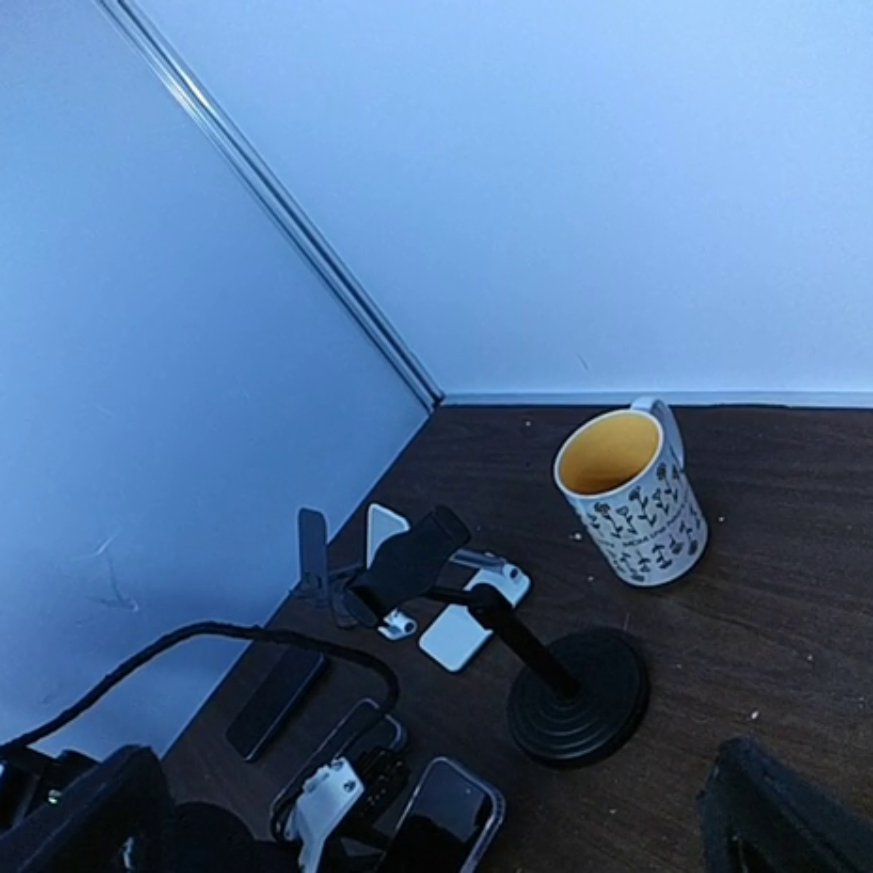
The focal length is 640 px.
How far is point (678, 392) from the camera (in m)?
0.642
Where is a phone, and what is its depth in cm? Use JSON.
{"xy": [285, 687], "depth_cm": 64.4}
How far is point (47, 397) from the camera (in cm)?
65.6
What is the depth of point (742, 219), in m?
0.455
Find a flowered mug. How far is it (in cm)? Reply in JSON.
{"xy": [648, 518], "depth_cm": 43.2}
